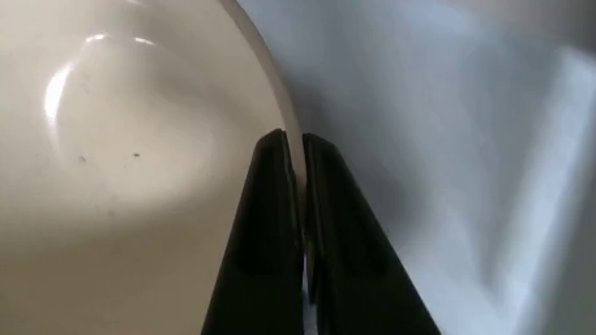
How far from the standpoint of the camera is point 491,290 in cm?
69.9

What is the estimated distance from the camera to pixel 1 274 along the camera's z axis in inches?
6.69

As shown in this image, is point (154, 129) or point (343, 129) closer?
point (154, 129)

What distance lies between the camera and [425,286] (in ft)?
2.301

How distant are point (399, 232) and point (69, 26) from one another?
60.3cm

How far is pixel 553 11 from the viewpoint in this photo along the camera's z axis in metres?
0.525

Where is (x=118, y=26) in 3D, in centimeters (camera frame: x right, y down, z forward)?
(-7.4, -5.8, 16.9)

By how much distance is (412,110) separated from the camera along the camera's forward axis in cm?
66.9

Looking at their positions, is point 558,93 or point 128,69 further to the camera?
point 558,93

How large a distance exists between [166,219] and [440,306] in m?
0.621

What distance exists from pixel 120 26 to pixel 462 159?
60.3 cm

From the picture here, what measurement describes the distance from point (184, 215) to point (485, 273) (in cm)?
63.0

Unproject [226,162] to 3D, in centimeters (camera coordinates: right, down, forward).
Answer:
(-3.0, -0.2, 17.9)

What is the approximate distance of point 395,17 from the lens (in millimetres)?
654

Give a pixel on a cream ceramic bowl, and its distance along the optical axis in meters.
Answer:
(72, 147), 0.189 meters

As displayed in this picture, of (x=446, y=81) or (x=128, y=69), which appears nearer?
(x=128, y=69)

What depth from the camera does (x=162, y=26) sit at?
16.5 centimetres

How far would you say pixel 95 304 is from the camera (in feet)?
0.574
